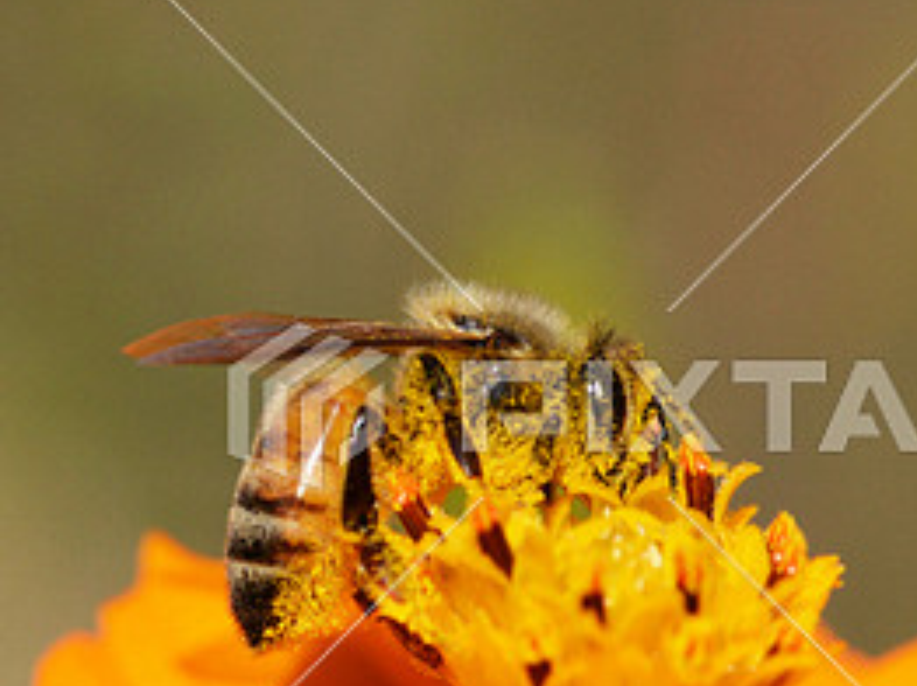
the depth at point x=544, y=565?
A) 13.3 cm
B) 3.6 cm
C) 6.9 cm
C)
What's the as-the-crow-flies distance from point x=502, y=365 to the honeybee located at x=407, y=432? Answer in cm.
0.3 cm
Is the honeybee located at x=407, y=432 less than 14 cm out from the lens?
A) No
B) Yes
B)
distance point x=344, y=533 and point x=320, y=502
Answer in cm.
0.1 cm
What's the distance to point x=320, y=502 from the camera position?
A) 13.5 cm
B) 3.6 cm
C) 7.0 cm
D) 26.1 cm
C)
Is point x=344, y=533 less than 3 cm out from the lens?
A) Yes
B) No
B)
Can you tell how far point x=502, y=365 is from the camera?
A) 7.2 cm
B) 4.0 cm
A)
